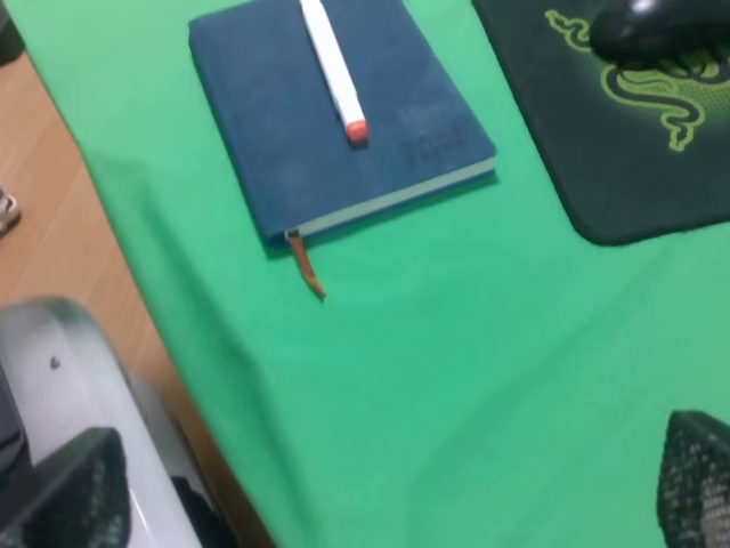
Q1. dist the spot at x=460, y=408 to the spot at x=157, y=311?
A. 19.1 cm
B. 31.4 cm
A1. A

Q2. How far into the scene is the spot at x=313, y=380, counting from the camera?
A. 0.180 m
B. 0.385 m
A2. B

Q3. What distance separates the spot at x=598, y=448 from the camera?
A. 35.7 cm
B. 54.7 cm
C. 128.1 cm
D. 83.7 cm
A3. A

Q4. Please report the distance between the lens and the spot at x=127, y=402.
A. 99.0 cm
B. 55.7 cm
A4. B

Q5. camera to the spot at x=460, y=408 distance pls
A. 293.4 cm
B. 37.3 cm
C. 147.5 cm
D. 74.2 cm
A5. B

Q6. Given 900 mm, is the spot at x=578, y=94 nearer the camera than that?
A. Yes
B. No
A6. A

